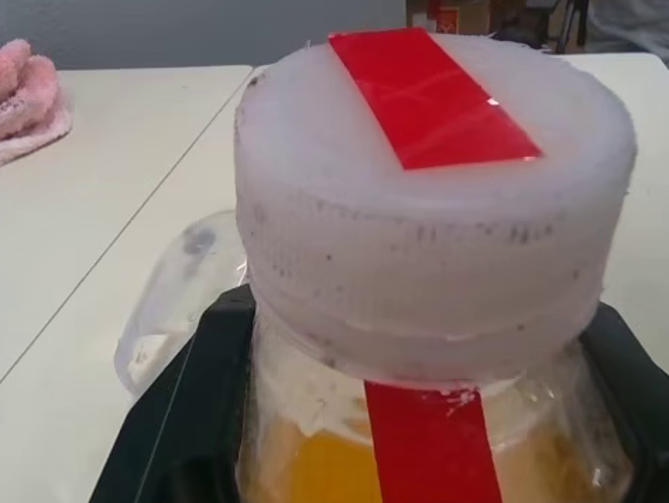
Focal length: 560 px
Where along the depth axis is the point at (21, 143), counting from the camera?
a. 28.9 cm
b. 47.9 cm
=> b
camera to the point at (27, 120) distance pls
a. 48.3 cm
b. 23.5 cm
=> a
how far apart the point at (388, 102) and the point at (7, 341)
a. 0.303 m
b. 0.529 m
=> a
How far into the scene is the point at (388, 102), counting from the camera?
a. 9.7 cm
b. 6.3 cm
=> b
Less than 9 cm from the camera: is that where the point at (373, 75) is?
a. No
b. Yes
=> b
